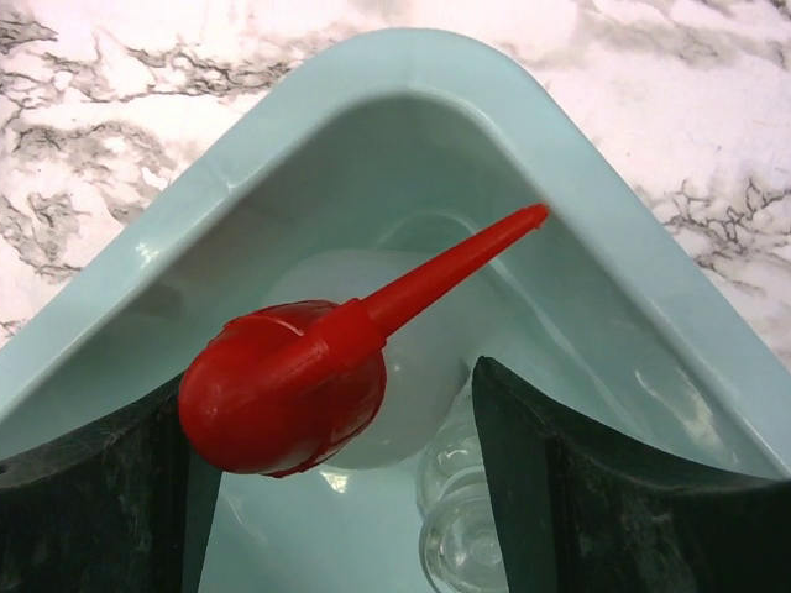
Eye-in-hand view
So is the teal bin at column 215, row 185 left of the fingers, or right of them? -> left
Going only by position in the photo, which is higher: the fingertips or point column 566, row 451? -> the fingertips
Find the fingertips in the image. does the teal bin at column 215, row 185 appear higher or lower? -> higher
